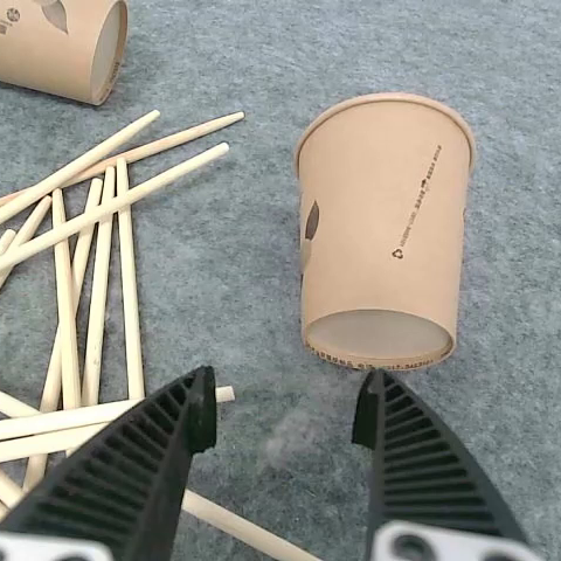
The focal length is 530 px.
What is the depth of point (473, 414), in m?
0.198
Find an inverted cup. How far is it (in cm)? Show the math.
Pixel: (383, 234)
Endpoints: (299, 231), (463, 231)
Apparent size = 463 - 299 = 164 px
Real size ~ 5.6 cm
Distance from the camera = focal length * real size / apparent size = 530 * 5.6 / 164 = 18.1 cm
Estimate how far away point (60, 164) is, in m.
0.244
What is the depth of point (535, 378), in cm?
20.9
